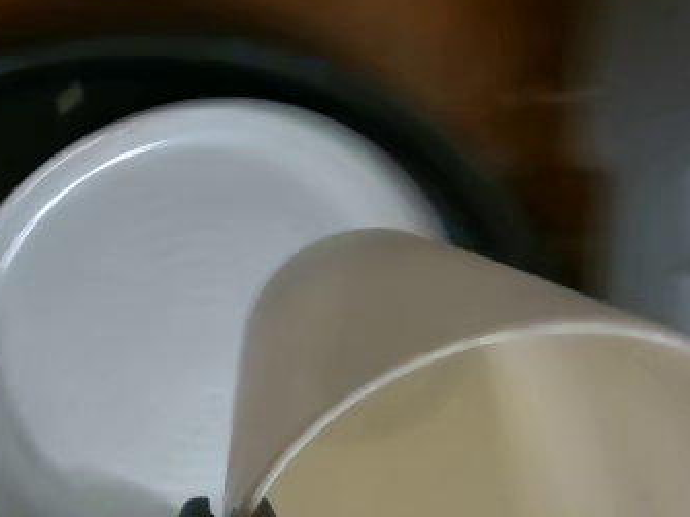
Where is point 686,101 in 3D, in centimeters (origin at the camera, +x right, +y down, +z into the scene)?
(12.0, -5.5, 26.3)

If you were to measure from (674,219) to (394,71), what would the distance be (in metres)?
0.12

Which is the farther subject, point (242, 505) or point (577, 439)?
point (577, 439)

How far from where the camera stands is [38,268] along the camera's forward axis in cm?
21.7

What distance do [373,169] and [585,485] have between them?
0.14 m

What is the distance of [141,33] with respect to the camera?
8.12 inches

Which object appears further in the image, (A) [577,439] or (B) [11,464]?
(B) [11,464]

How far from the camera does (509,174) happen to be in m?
0.30

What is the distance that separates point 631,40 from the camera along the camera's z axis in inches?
11.03

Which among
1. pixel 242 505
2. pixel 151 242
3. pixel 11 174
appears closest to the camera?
pixel 242 505

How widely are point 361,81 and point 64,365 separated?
14.6 cm

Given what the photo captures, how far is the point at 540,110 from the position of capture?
11.86 inches

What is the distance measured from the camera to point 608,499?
0.493 ft

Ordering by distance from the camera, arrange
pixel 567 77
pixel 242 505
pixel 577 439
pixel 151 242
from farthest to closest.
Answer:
pixel 567 77
pixel 151 242
pixel 577 439
pixel 242 505

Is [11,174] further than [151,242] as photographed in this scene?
No

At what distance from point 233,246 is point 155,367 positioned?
55mm

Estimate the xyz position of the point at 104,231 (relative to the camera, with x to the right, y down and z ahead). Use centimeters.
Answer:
(-8.4, -1.0, 22.5)

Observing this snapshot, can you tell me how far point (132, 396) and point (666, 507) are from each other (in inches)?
6.84

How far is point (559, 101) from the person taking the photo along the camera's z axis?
30.4 centimetres

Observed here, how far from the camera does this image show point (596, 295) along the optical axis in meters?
0.31

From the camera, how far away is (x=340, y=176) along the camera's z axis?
0.824 ft

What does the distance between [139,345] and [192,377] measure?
0.03 m

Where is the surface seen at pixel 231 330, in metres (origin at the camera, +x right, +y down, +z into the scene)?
(-0.044, 0.028, 0.254)
